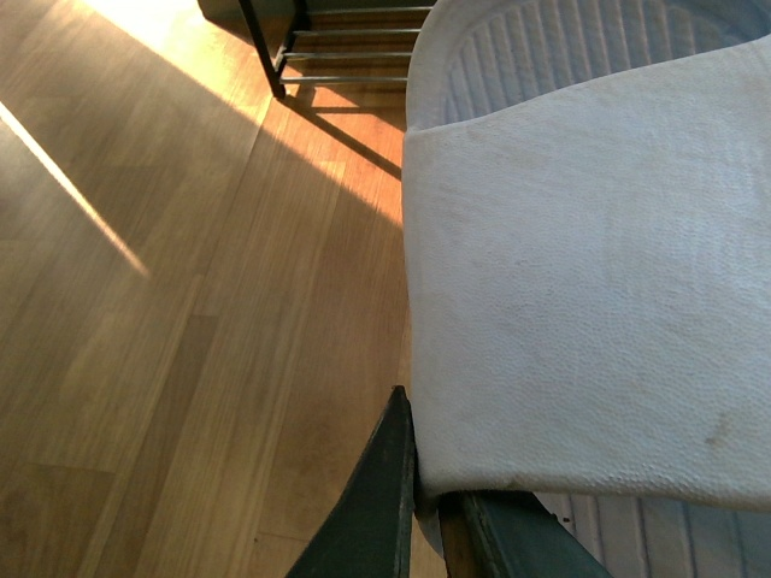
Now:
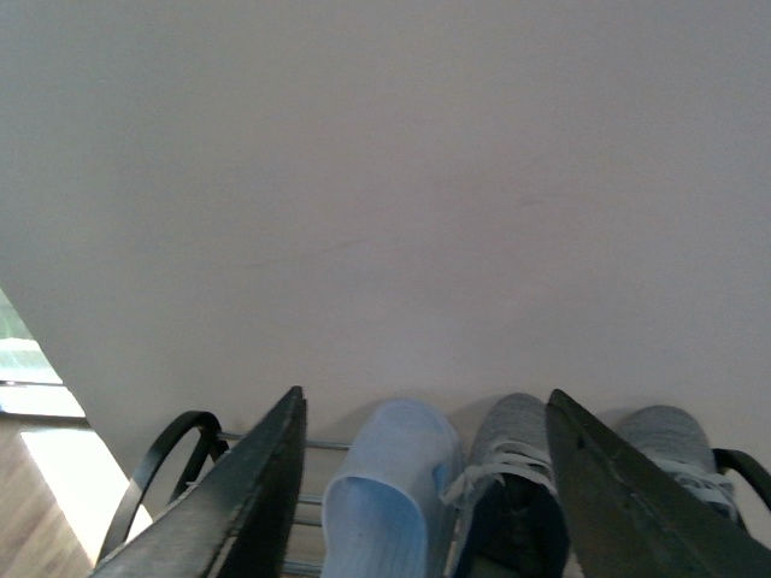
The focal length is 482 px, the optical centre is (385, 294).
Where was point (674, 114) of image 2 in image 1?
out of view
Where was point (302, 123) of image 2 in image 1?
out of view
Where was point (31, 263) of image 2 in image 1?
out of view
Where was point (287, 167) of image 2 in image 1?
out of view
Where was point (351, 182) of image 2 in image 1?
out of view
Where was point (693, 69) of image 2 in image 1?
out of view
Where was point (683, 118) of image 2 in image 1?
out of view
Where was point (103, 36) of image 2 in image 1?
out of view
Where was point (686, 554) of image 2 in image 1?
on the gripper
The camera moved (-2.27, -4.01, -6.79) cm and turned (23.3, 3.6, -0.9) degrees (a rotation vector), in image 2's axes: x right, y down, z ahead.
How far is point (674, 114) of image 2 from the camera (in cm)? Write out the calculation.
Same point in image 1: out of view, so can't triangulate
Estimated depth ≈ 29.6 cm
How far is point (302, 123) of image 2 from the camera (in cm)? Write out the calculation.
Same point in image 1: out of view, so can't triangulate
Estimated depth ≈ 33.1 cm
